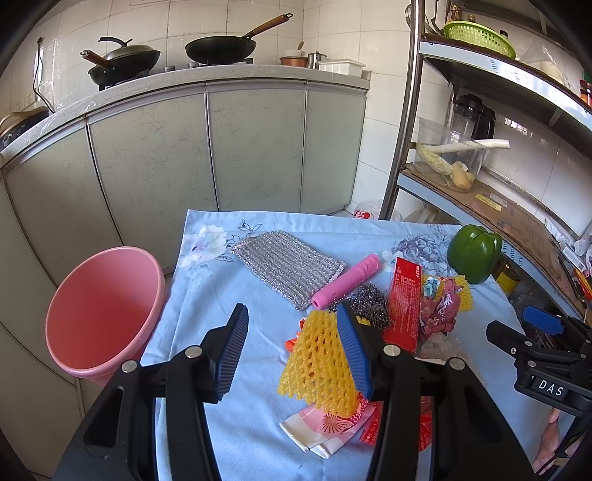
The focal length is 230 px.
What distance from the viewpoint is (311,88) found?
0.744 m

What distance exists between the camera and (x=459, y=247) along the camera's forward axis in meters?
0.288

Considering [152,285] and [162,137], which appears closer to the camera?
[152,285]

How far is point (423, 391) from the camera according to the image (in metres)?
0.061

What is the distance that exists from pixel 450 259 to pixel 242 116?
2.450 ft

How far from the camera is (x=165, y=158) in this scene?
1.996 ft

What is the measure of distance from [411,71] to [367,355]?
2.097 feet

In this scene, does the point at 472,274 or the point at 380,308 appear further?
the point at 472,274

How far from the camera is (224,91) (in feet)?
1.919

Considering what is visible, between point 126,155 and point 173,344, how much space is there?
2.095ft

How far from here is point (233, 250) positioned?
29.6 cm

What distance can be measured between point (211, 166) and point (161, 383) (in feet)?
2.586

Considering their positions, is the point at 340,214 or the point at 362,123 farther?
the point at 340,214

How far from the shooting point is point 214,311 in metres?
0.244

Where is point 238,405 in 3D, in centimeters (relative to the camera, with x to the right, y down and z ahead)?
(-4.9, 13.9, 16.6)

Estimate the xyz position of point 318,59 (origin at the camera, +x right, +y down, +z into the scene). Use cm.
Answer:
(12.9, -102.5, 89.8)

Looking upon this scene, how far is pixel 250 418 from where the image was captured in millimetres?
158

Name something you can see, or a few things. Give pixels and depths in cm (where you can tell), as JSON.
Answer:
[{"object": "pink bucket", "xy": [100, 315]}, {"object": "cloth-covered counter", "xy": [207, 281], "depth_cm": 26.5}, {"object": "yellow foam net", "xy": [318, 366]}]
